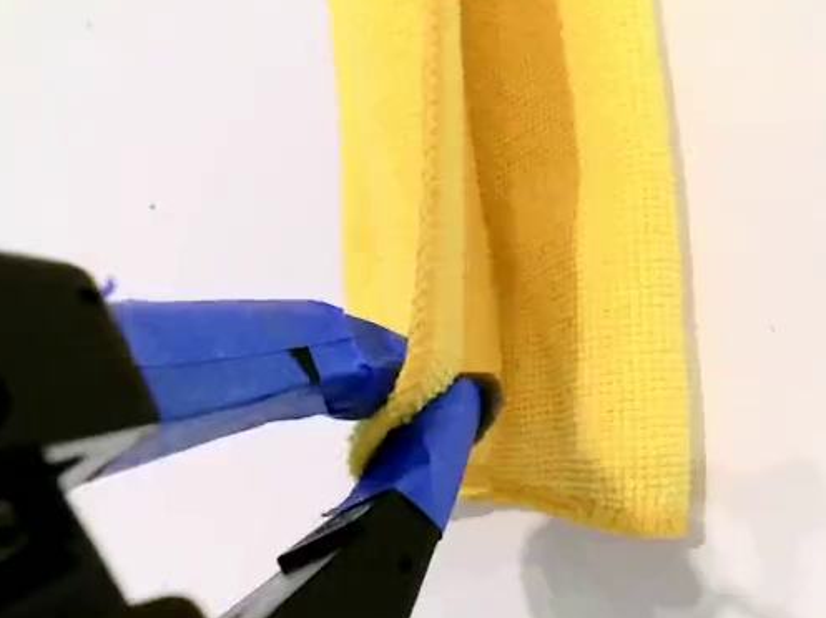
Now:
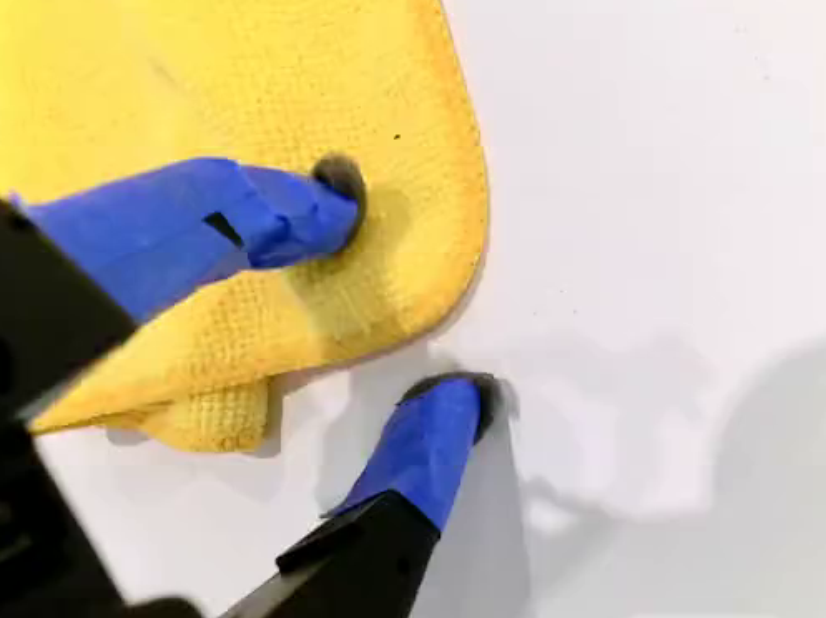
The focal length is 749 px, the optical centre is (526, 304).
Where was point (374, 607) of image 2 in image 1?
on the gripper
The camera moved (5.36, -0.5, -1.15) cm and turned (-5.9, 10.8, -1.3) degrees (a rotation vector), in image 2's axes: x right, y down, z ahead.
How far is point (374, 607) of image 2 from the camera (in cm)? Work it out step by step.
Same point in image 1: it moves with the camera, so can't triangulate
Depth by eye: about 8.5 cm
